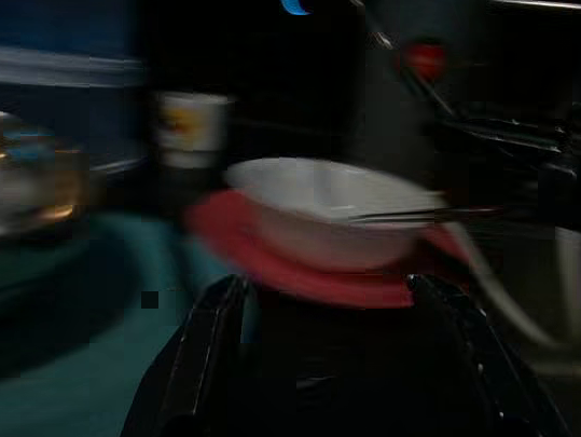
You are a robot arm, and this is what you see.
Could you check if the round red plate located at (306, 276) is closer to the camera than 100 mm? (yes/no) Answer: No
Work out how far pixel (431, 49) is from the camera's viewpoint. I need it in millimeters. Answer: About 442 mm.
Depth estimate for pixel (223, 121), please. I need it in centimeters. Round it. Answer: That's 51 cm.
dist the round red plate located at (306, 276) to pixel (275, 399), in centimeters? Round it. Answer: Around 10 cm, point to point.
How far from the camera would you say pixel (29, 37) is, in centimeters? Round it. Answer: Close to 39 cm.
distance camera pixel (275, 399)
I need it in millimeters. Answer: Around 181 mm.
